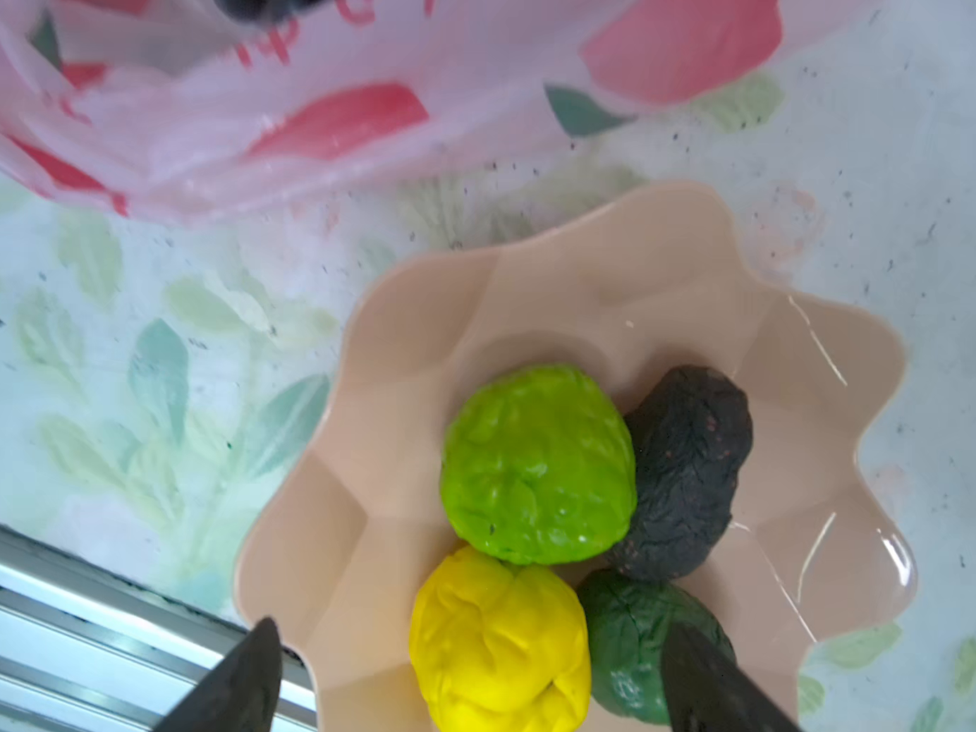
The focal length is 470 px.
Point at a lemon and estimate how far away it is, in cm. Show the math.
Location: (498, 656)
Edges: (415, 674), (587, 633)
Size in pixels = √((587 - 415)² + (674 - 633)²) = 177 px
Real size ≈ 6.1 cm
Distance from the camera = focal length × real size / size in pixels = 470 × 6.1 / 177 = 16.2 cm
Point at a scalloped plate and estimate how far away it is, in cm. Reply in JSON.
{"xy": [615, 261], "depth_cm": 16.7}
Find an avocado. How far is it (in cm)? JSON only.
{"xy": [623, 642], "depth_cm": 18.4}
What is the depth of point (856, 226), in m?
0.23
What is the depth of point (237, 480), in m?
0.21
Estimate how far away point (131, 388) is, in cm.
19.4
